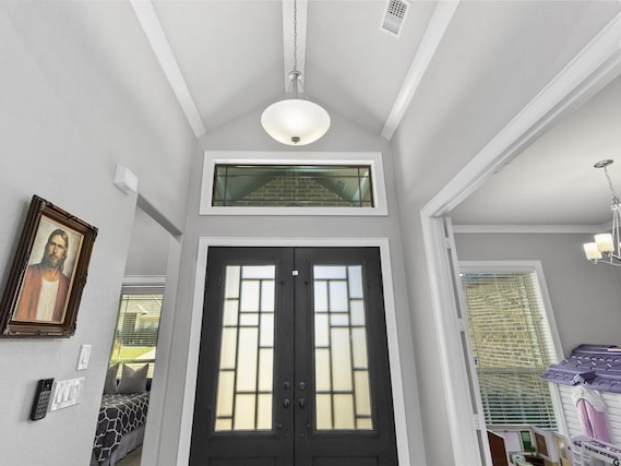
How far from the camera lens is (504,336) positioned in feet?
13.6

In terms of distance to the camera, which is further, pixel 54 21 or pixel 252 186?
pixel 252 186

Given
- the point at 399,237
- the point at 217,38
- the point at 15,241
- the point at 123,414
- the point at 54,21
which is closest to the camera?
the point at 15,241

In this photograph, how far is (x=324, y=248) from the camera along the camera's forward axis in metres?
2.96

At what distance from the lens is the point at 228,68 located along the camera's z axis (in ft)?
9.04

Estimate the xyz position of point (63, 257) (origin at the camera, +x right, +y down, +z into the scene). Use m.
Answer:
(-1.06, 0.10, 1.36)

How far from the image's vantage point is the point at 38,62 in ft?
4.14

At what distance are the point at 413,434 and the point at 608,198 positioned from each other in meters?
3.40

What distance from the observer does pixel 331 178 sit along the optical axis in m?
3.29

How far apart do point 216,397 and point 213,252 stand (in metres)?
1.19

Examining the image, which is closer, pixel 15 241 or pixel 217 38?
pixel 15 241

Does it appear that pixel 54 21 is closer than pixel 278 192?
Yes

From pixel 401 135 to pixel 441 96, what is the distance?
794 mm

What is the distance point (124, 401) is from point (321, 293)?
351 centimetres

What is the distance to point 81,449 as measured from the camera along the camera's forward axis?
4.96ft

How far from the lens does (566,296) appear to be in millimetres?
4253

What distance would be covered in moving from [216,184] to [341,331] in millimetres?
1834

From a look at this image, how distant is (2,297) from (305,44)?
9.04ft

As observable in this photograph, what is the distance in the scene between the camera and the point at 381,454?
2.49 m

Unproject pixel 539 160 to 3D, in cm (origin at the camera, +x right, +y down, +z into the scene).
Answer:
(202, -63, 292)

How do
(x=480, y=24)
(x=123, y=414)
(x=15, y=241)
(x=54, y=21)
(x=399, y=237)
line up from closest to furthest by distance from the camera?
(x=15, y=241) → (x=54, y=21) → (x=480, y=24) → (x=399, y=237) → (x=123, y=414)

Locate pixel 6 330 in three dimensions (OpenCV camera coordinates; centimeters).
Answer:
(-105, 33, 108)

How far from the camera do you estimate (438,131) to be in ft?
7.46
